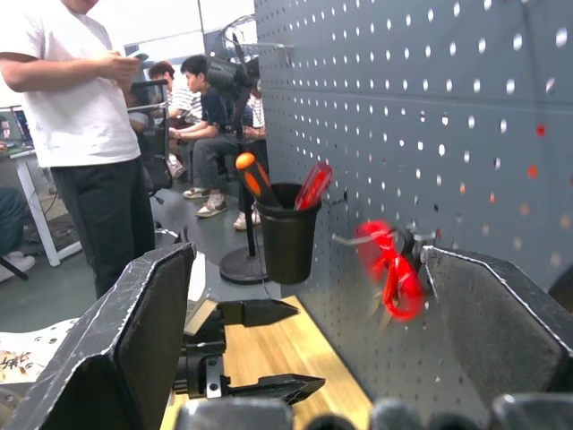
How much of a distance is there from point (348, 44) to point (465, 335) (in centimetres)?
35.5

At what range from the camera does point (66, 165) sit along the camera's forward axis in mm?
1115

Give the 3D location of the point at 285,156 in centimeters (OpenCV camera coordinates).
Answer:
(0.6, -10.3, 62.3)

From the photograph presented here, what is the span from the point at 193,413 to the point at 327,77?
433 millimetres

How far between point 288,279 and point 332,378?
0.175 meters

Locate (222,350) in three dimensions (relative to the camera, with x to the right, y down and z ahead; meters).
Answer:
(-0.056, 0.129, 0.335)

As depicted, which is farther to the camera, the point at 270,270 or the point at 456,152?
the point at 270,270

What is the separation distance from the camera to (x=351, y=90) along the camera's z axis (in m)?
0.386

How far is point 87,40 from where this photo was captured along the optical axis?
1.090 m

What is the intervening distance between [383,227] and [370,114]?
120mm

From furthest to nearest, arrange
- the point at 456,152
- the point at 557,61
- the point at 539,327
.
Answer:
the point at 456,152 > the point at 557,61 > the point at 539,327

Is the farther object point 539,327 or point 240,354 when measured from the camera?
point 240,354

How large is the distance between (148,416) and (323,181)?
1.093 feet

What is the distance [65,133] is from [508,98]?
47.45 inches

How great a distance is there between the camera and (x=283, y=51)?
21.09 inches

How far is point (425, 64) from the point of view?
0.919 feet

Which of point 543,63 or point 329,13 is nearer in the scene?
point 543,63

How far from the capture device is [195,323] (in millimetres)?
300

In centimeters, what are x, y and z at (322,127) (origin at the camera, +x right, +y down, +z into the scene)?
(5.4, -11.5, 46.6)

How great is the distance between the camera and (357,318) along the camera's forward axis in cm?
48.1

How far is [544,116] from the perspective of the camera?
206 millimetres

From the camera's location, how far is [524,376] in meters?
0.066

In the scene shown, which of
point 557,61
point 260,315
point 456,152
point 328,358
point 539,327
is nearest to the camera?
point 539,327
